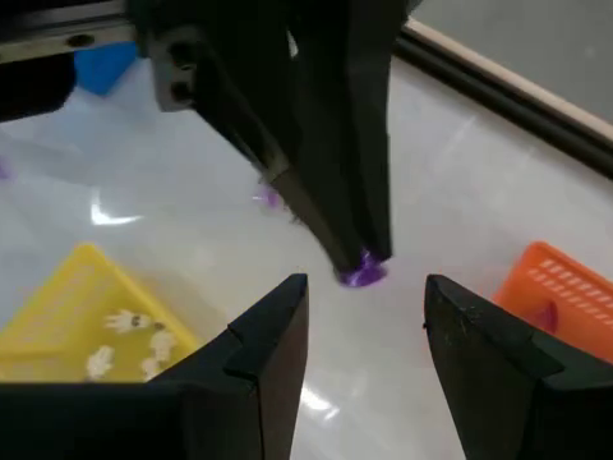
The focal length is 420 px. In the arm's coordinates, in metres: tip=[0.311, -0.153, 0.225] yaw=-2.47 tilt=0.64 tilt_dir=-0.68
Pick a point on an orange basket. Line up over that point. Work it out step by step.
Orange basket: at (553, 293)
Where the gripper would land: (396, 325)
Offset right in the image ≈ 0.118 m
Offset up in the image ≈ 0.023 m
Image right, in the arm's axes = (cos(yaw), sin(yaw)) = (cos(-2.47), sin(-2.47)) = (-0.783, -0.622)
Image up, in the arm's axes = (-sin(yaw), cos(yaw)) = (0.622, -0.783)
Move = offset right × image right + offset up × image up = 0.118 × (-0.783, -0.622) + 0.023 × (0.622, -0.783) = (-0.078, -0.091) m
New position = tip + move = (0.311, -0.153) + (-0.078, -0.091) = (0.233, -0.244) m
Length of the move = √((-0.078)² + (-0.091)²) = 0.120 m
Lined up to begin with (within 0.02 m)? 0.120 ≥ 0.02, so no
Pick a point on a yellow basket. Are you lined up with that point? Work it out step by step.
Yellow basket: at (40, 350)
Where the gripper would land: (396, 325)
Offset right in the image ≈ -0.281 m
Offset up in the image ≈ -0.022 m
Image right, in the arm's axes = (cos(yaw), sin(yaw)) = (cos(-2.47), sin(-2.47)) = (-0.783, -0.622)
Image up, in the arm's axes = (-sin(yaw), cos(yaw)) = (0.622, -0.783)
Move = offset right × image right + offset up × image up = -0.281 × (-0.783, -0.622) + (-0.022) × (0.622, -0.783) = (0.206, 0.192) m
New position = tip + move = (0.311, -0.153) + (0.206, 0.192) = (0.517, 0.039) m
Length of the move = √(0.206² + 0.192²) = 0.282 m
Lined up (within 0.02 m)? 0.282 ≥ 0.02, so no
